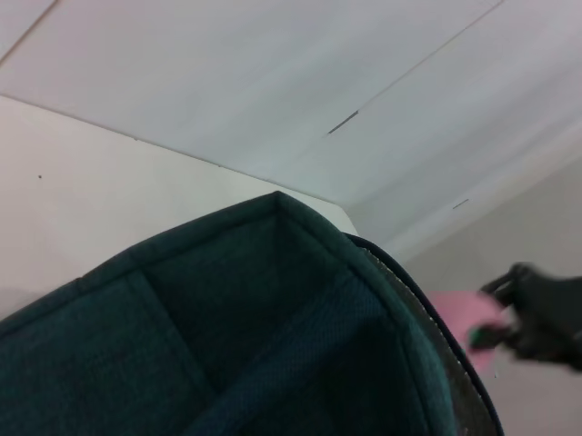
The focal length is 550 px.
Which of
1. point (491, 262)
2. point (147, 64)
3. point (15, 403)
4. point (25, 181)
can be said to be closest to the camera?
point (15, 403)

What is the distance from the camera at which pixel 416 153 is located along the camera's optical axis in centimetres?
84.4

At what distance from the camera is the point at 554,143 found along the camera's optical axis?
117.3cm

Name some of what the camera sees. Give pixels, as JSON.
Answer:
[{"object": "bag", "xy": [227, 335]}]

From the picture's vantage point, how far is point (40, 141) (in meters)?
0.383

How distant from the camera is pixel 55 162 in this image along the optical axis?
15.07 inches

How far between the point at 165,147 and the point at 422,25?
0.274 metres

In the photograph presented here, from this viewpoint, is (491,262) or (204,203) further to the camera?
(491,262)

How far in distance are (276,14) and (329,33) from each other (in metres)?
0.069

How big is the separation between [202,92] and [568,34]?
20.19 inches

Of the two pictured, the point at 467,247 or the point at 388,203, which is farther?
the point at 467,247

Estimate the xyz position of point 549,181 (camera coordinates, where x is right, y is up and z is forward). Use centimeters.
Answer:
(70.7, 10.5, 149.6)

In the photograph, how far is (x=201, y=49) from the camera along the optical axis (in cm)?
42.7

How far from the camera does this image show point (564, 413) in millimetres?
1453

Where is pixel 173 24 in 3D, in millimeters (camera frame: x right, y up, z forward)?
(-79, 138, 392)

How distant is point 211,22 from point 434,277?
1.296 m

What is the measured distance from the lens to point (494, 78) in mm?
728

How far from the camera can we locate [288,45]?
0.471 metres
